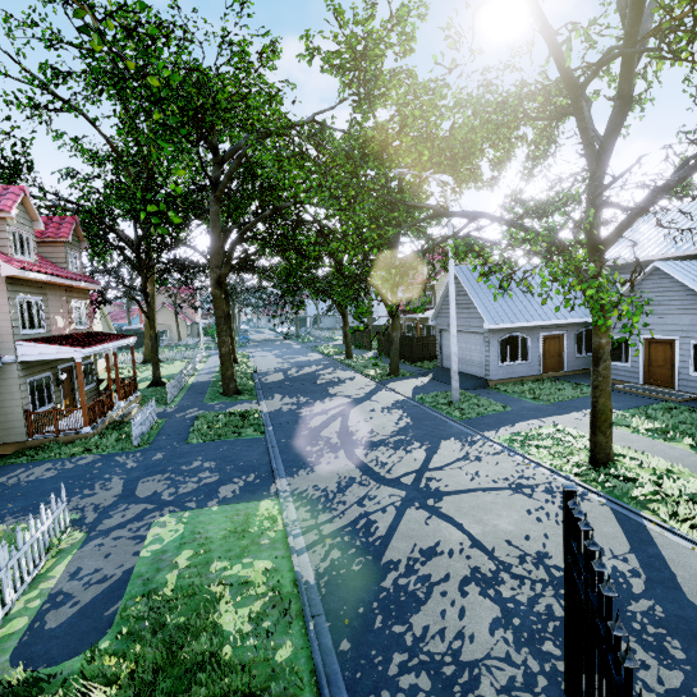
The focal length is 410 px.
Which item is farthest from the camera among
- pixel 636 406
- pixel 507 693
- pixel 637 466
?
pixel 636 406

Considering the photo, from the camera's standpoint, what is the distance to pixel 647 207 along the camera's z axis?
8.01m

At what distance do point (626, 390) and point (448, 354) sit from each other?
32.8 feet

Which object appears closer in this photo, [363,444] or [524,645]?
[524,645]

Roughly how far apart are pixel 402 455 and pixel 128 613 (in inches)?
311

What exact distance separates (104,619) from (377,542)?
4629mm

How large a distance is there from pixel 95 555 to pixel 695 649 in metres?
9.93

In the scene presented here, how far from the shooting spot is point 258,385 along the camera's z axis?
87.5ft

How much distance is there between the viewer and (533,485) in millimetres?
10025

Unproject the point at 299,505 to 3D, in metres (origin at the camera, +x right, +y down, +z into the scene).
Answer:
(-1.15, 3.78, 9.98)

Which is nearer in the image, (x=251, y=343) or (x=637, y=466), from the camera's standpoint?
(x=637, y=466)

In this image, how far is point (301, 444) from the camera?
47.3ft

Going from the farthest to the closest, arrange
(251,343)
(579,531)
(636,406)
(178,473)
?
(251,343) → (636,406) → (178,473) → (579,531)

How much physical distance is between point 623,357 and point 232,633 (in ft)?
65.0

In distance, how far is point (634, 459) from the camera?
1085 centimetres

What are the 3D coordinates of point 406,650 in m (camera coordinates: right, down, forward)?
(0.79, 4.09, 5.57)

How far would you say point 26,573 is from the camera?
744 centimetres

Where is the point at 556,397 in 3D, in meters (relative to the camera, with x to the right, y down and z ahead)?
(9.29, 2.16, 17.71)

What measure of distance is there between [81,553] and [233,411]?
1107 cm

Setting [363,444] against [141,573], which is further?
[363,444]

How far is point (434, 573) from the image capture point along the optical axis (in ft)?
23.2

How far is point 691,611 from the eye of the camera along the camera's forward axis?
5722mm

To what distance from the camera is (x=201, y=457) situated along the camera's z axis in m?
13.5
